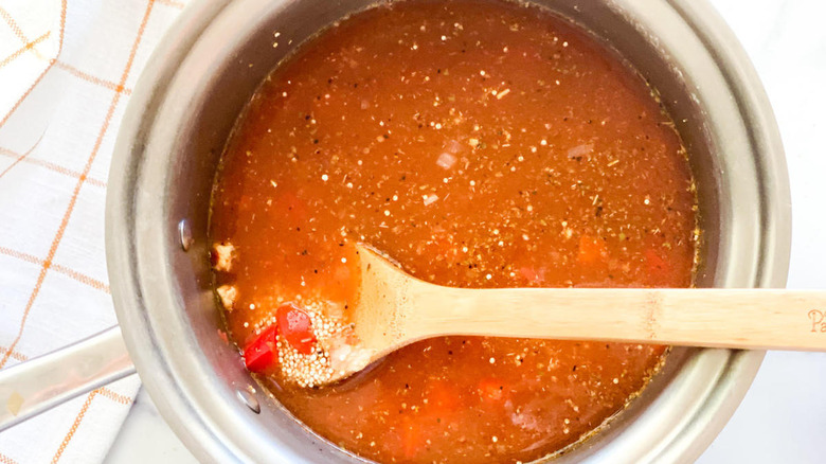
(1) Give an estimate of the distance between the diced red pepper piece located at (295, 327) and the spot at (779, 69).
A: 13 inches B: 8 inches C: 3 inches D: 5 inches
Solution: B
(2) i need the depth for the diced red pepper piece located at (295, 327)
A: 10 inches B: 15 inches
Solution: B
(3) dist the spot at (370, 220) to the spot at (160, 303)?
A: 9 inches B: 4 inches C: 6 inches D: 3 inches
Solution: D
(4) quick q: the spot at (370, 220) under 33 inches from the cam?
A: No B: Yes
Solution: B
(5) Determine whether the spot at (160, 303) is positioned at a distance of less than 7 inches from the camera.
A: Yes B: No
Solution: B
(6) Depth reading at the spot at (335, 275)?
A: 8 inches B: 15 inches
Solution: B
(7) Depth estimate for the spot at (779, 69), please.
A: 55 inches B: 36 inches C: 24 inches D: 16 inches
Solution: D
